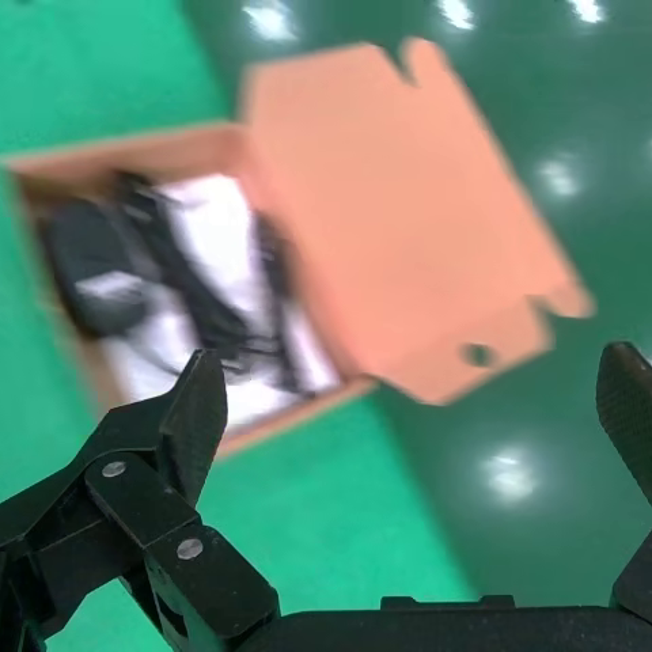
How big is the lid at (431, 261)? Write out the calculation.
True size ≈ 32.6 cm
Opposite edges: (310, 56), (498, 373)
Size in pixels = √((498 − 310)² + (373 − 56)²) = 369 px
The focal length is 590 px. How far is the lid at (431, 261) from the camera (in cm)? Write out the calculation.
Depth = focal length × true size / size in pixels = 590 × 32.6 / 369 = 52.1 cm
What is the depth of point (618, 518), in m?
0.511
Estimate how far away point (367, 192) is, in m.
0.501
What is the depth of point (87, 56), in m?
0.540
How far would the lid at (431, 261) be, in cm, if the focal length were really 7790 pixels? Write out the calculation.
Depth = focal length × true size / size in pixels = 7790 × 32.6 / 369 = 688.2 cm
